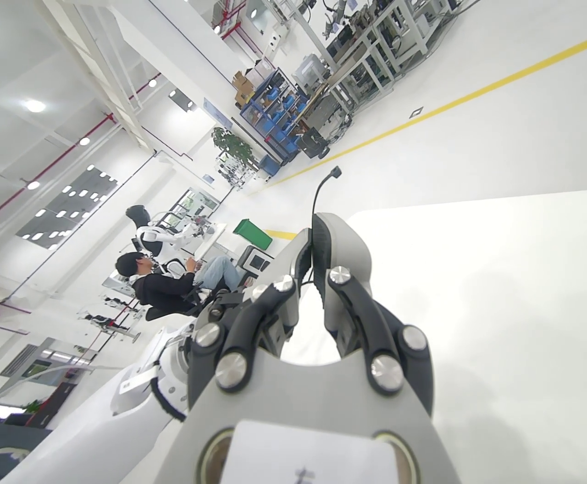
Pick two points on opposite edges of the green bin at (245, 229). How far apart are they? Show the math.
Real size ≈ 48.0 cm
Edge pixels: (238, 224), (270, 243)
Size in the image = sqrt((270 - 238)^2 + (243 - 224)^2) = 37 px
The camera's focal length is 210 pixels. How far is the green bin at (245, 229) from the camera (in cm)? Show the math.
Depth = focal length * real size / size in the image = 210 * 48.0 / 37 = 272.4 cm
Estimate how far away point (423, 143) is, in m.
1.749
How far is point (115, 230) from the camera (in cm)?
524.8
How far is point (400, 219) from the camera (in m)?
0.449
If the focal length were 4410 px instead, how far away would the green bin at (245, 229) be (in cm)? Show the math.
Depth = focal length * real size / size in the image = 4410 * 48.0 / 37 = 5721.1 cm
